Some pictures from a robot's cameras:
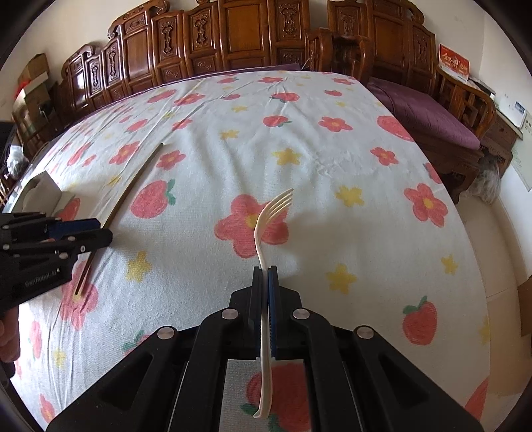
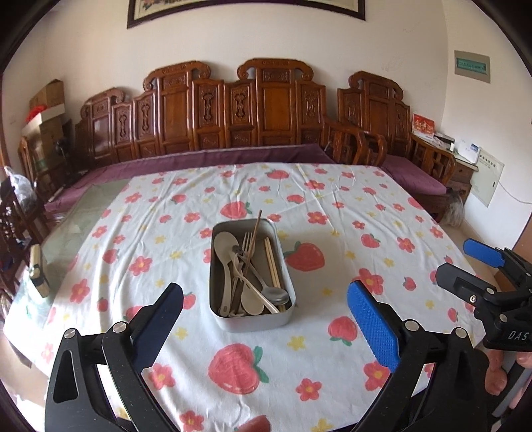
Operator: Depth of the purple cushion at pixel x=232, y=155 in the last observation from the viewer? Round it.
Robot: Roughly 116 centimeters.
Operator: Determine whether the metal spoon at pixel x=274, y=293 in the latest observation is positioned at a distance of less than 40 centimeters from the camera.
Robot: yes
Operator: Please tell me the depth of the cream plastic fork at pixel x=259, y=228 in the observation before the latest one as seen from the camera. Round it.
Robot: I'd say 14 centimeters.
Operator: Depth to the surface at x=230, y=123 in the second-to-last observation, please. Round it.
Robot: Depth: 25 centimeters.
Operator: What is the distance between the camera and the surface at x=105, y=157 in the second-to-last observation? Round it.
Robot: 25 centimeters, roughly.
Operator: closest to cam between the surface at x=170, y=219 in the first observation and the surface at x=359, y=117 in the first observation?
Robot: The surface at x=170, y=219 in the first observation is in front.
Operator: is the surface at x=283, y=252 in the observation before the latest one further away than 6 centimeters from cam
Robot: yes
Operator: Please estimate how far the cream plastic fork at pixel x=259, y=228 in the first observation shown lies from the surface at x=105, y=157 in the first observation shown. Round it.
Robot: About 30 centimeters.
